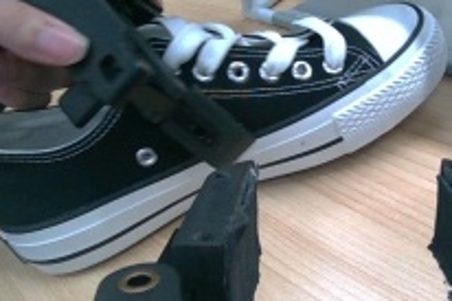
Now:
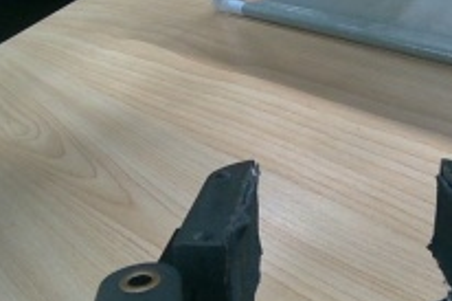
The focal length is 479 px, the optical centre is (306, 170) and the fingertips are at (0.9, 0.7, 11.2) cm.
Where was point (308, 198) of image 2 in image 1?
[339, 212]
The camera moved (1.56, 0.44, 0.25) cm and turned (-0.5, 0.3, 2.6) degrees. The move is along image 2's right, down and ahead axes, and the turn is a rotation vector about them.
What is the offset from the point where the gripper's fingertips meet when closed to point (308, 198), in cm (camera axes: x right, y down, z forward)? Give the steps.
In image 1: (339, 212)
Lens distortion: small
Without the rotation = (339, 212) rotated by (0.5, -0.3, -2.6) degrees = (338, 206)
Shift in x = 338 - 308 = 30 px
Pixels from centre = 338 - 306 = 32 px
Depth = (focal length * move right - pixels from centre * move ahead) / shift = (479 * 1.56 - 32 * 0.25) / 30 = (747.24 - 8) / 30 = 739.24 / 30 = 24.6 cm
Right of the camera = (x - centre x) * depth / focal length = (308 - 306) * 24.6 / 479 = 0.1 cm
Down from the camera = (y - centre y) * depth / focal length = (198 - 170) * 24.6 / 479 = 1.4 cm
From the fingertips = (right, down, depth) - fingertips = (0.1, 1.4, 24.6) - (0.9, 0.7, 11.2) = (-0.8, 0.7, 13.4) cm
Between the fingers? no
